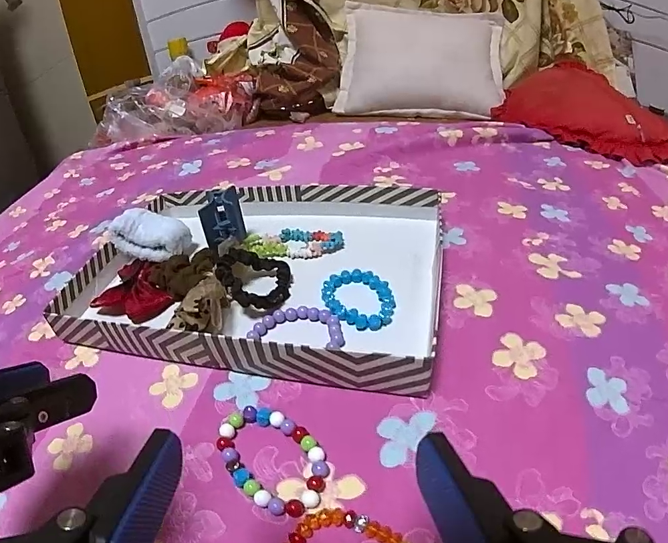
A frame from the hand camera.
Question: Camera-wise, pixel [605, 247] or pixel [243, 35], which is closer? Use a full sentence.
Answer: Looking at pixel [605, 247] and pixel [243, 35], what sits nearer the lens is pixel [605, 247].

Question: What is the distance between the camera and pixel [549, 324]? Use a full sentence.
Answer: Looking through the camera, pixel [549, 324] is about 28.1 centimetres away.

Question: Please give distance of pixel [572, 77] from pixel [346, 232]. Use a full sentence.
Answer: Between pixel [572, 77] and pixel [346, 232], the distance is 71.5 centimetres.

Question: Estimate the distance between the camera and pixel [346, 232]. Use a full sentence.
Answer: Along the camera's viewing axis, pixel [346, 232] is 40.9 centimetres out.

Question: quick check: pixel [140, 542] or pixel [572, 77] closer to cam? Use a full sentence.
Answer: Weighing pixel [140, 542] against pixel [572, 77] for camera distance, the nearer is pixel [140, 542].

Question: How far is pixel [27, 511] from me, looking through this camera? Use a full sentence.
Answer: The distance from the camera to pixel [27, 511] comes out to 18.1 centimetres.

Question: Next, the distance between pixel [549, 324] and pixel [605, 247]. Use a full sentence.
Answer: Pixel [549, 324] and pixel [605, 247] are 15.8 centimetres apart.

